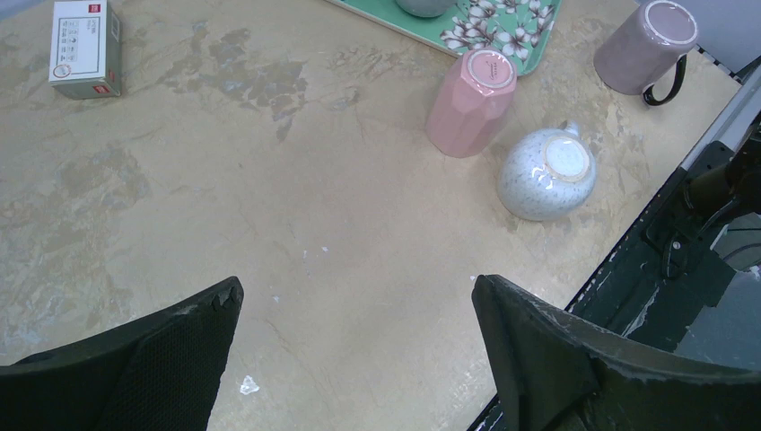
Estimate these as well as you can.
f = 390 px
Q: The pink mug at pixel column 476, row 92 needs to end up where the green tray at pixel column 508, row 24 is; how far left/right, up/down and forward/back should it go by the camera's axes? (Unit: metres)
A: right: 0.086 metres, up: 0.153 metres, forward: 0.171 metres
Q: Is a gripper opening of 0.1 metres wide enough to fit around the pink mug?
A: yes
